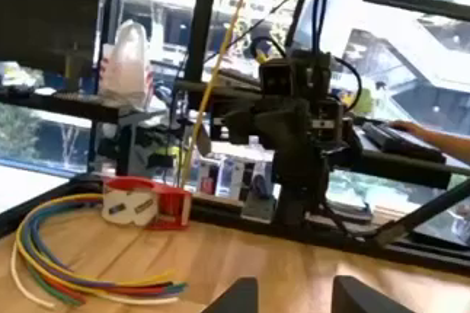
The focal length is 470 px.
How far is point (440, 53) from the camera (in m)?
3.220
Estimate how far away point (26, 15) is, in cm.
319.8
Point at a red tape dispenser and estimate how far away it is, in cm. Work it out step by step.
Location: (147, 204)
Edges: (103, 197), (189, 210)
Apparent size = √((189 - 103)² + (210 - 197)²) = 87 px
Physical size ≈ 13.0 cm
Distance from the camera = focal length · physical size / apparent size = 470 · 13.0 / 87 = 70.2 cm
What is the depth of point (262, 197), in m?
0.886
